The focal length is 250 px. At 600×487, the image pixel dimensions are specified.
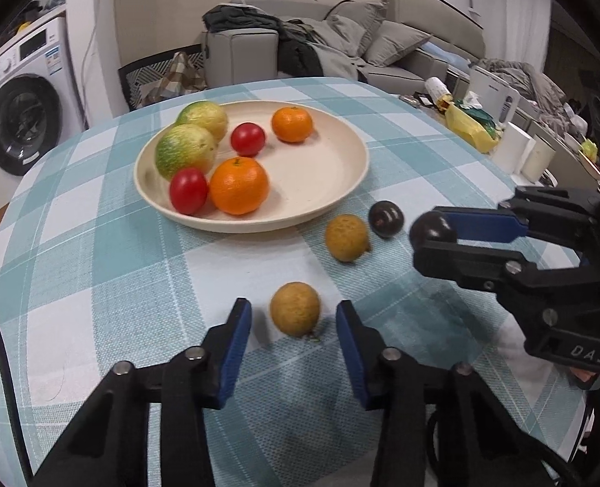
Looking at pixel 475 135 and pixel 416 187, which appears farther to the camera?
pixel 475 135

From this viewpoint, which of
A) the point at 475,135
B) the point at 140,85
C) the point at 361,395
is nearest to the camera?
the point at 361,395

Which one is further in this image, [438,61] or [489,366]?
[438,61]

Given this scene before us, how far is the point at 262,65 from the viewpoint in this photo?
0.87 metres

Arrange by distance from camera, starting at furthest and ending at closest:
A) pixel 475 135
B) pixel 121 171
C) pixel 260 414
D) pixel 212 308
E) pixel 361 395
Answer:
1. pixel 475 135
2. pixel 121 171
3. pixel 212 308
4. pixel 260 414
5. pixel 361 395

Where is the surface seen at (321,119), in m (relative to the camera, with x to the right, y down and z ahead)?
(0.027, -0.151, 0.278)

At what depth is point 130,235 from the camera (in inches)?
7.09

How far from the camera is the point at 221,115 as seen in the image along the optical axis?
232 millimetres

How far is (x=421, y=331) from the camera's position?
14.9 centimetres

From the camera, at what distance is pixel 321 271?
0.17 metres

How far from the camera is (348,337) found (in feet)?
0.32

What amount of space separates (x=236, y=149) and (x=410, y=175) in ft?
0.64

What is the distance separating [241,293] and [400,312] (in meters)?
0.11

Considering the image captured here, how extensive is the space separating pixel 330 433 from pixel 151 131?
40.8cm

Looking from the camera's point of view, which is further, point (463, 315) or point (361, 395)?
point (463, 315)

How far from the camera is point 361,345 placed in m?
0.09

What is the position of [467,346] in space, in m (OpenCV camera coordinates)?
(0.122, 0.075, 0.141)

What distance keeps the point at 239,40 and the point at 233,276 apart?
104.3 cm

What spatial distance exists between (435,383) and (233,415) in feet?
0.34

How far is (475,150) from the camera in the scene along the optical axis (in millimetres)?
357

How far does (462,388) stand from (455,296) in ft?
0.42

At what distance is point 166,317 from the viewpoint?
14.2 centimetres

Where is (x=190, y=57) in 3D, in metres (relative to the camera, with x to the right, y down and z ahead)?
(-0.738, -1.278, 1.241)
